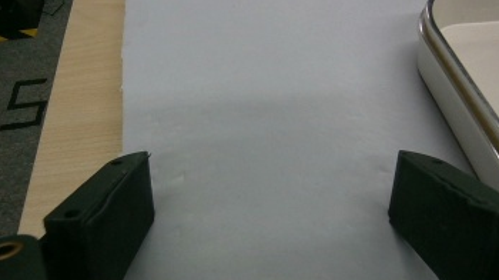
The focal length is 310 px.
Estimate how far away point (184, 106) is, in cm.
12.8
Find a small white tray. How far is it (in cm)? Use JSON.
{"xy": [484, 50], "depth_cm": 13.8}
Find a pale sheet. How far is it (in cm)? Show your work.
Position in the image: (278, 102)
Opposite edges: (124, 147), (458, 147)
Apparent size = 458 − 124 = 334 px
Actual size ≈ 12.7 cm
Depth = focal length × actual size / apparent size = 310 × 12.7 / 334 = 11.8 cm
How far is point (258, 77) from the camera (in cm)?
13.6
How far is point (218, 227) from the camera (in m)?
0.101
